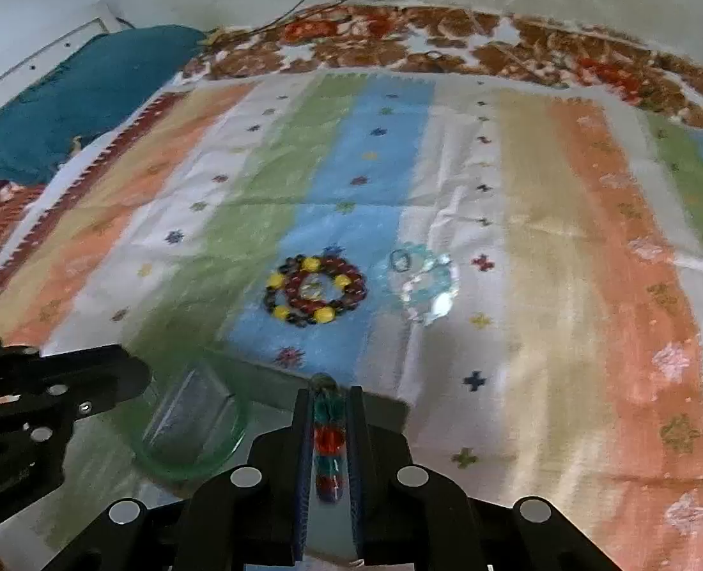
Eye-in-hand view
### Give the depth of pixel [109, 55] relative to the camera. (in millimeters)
706 mm.

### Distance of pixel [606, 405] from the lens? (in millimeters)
241 mm.

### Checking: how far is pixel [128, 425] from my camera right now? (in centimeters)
26.0 cm.

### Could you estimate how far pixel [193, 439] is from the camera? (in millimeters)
238 mm.

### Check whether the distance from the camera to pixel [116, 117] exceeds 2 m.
No.

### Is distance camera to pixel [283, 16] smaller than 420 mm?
No.

